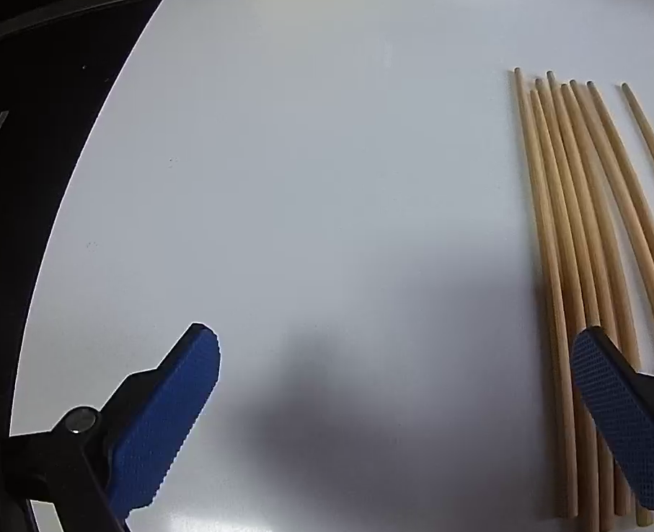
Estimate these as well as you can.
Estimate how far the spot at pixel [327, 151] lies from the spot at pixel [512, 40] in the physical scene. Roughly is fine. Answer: Best guess: 6 inches.
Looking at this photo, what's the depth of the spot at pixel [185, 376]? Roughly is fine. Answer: Roughly 4 inches.
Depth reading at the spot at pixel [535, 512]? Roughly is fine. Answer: Estimated at 5 inches.
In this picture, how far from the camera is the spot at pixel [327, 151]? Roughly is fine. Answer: 9 inches from the camera.
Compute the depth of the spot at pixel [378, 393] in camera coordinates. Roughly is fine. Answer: I'd say 7 inches.
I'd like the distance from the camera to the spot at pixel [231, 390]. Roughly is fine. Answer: Somewhere near 7 inches.
